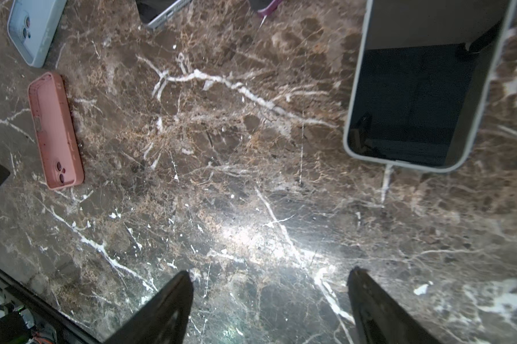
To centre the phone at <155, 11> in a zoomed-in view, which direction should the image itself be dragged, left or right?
right
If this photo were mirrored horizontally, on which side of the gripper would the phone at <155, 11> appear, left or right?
right
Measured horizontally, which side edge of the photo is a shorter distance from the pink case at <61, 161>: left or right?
left
